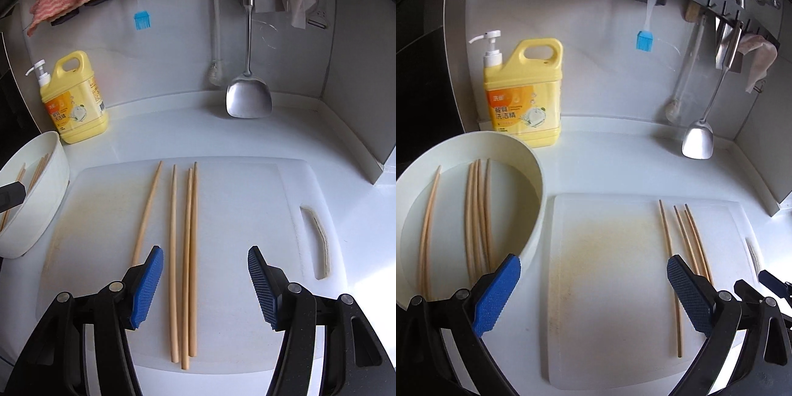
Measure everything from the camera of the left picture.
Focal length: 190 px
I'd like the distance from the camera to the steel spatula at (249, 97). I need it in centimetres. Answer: 32.6 cm
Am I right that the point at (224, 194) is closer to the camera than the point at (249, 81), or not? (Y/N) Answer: Y
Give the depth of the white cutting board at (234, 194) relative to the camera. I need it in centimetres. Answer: 23.1 cm
